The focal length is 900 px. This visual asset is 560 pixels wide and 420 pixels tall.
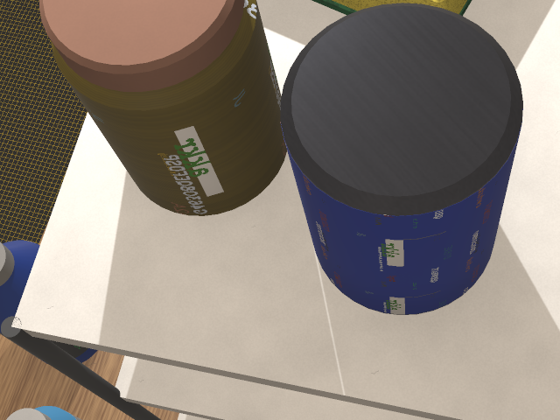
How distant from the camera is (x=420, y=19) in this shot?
0.925 ft

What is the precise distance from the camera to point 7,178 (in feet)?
5.561

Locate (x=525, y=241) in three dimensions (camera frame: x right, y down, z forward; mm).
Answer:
(99, 13, 364)

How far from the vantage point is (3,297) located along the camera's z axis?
56.6 cm

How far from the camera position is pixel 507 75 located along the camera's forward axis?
0.270m

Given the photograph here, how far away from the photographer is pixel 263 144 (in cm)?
35.6

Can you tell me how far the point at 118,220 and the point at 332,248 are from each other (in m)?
0.118

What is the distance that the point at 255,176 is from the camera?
0.367 metres

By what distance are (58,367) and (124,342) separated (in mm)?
72

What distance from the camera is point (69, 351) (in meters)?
0.647

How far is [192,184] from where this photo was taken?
1.155 feet

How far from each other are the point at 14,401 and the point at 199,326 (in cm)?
35.7

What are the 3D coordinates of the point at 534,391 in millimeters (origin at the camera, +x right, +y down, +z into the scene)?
(96, 69, 340)

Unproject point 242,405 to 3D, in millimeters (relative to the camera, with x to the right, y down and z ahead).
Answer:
(-20, 107, 494)

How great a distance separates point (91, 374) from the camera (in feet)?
1.510
